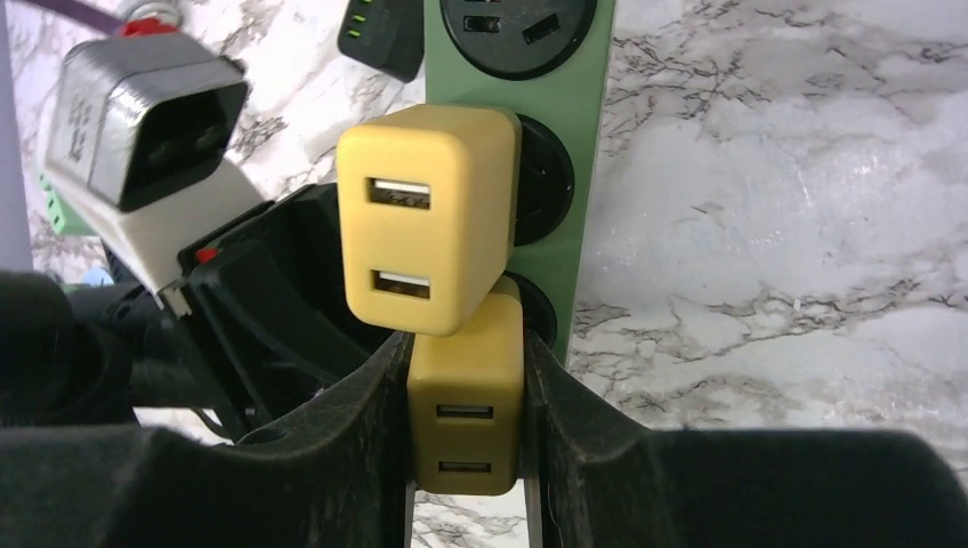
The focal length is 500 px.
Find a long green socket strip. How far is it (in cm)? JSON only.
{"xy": [559, 97], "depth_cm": 12.6}
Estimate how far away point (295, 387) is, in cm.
16.5
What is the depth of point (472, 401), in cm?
11.0
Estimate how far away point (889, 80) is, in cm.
20.8
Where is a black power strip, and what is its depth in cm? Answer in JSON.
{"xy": [381, 31], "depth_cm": 30.7}
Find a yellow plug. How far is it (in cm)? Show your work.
Pixel: (465, 379)
Edge pixels: (408, 386), (523, 386)
Size in pixels = 523 - 408 = 115 px
True size: about 2.5 cm
Depth = focal length * true size / size in pixels = 500 * 2.5 / 115 = 10.9 cm
